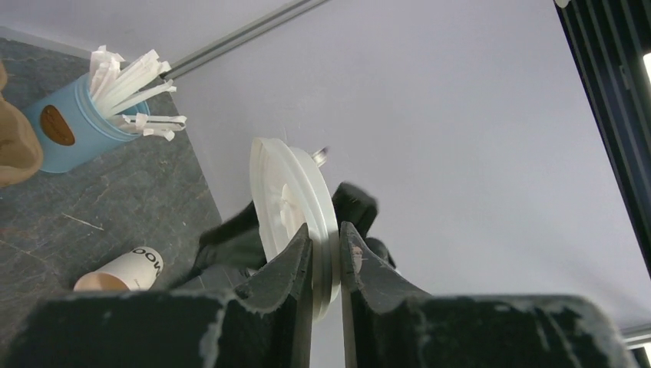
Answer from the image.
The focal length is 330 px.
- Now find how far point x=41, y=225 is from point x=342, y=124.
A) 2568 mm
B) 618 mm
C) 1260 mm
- B
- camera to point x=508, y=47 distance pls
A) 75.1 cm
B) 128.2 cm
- A
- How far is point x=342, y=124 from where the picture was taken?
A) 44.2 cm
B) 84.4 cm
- B
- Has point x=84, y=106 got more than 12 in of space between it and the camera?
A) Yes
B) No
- A
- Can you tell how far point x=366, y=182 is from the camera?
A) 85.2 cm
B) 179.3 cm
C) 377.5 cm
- A
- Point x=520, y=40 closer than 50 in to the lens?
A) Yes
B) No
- A
